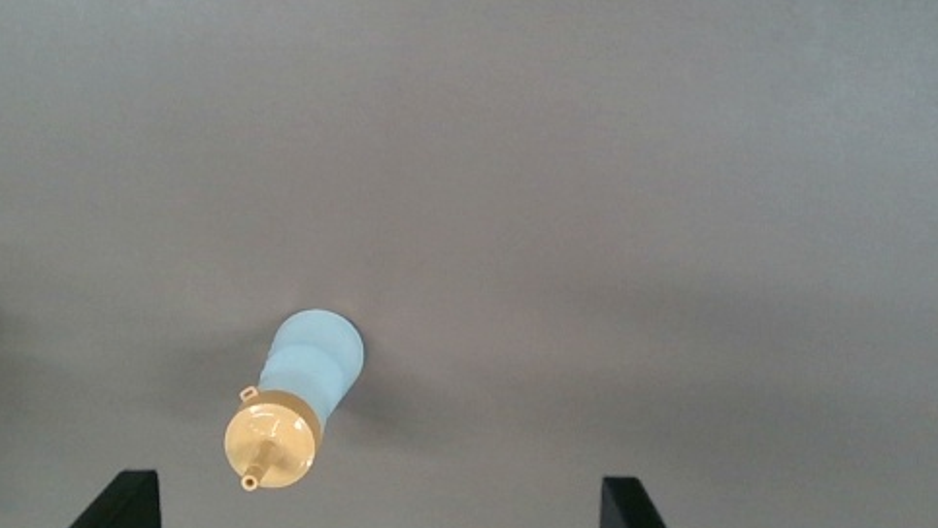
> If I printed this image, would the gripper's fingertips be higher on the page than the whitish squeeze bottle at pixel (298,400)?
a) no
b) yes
a)
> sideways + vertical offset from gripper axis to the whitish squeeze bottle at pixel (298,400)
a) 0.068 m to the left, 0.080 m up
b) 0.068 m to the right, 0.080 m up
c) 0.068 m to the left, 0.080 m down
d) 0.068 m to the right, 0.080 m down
c)
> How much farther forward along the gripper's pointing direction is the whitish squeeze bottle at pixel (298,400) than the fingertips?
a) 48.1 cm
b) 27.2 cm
b)
